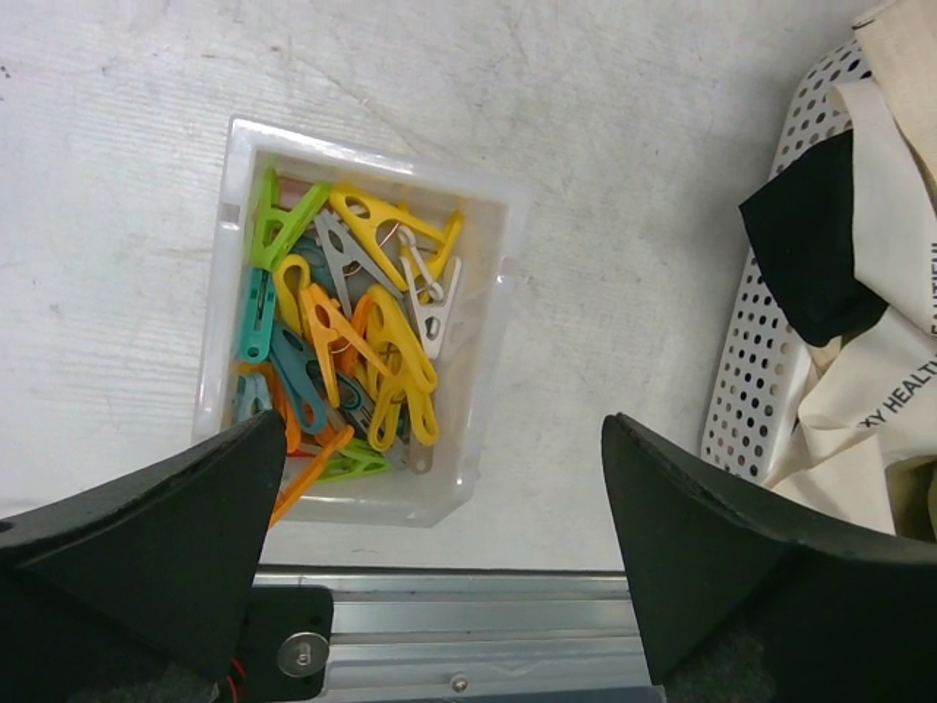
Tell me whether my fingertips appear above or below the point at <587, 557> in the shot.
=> above
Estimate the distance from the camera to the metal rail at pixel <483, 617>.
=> 0.369 m
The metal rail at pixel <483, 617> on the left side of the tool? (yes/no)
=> no
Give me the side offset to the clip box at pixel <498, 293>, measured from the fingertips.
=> right by 0.018 m
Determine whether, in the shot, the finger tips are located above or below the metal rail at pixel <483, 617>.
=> above
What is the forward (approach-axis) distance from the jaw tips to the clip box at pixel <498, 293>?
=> 0.095 m
